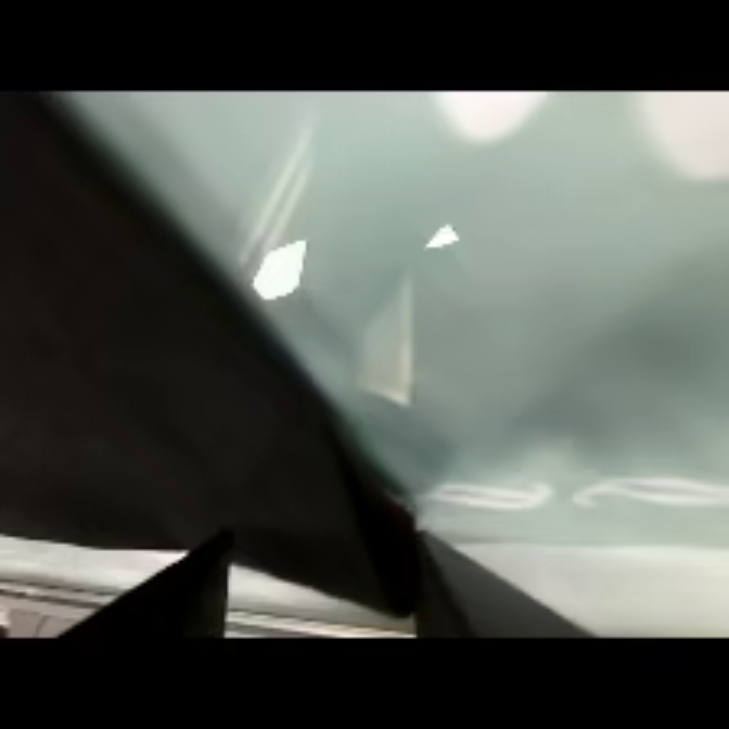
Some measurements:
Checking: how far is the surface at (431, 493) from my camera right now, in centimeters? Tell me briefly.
In camera coordinates, the surface at (431, 493) has a depth of 19.5 centimeters.

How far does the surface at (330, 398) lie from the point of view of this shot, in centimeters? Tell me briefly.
The camera is separated from the surface at (330, 398) by 17.2 centimeters.

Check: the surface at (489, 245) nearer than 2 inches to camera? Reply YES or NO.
NO

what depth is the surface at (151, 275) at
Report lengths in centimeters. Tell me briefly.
The camera is separated from the surface at (151, 275) by 15.3 centimeters.

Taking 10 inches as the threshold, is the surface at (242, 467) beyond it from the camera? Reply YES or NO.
NO

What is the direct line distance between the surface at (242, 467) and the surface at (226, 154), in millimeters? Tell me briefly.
Measured in 3D, the distance from the surface at (242, 467) to the surface at (226, 154) is 115 millimeters.

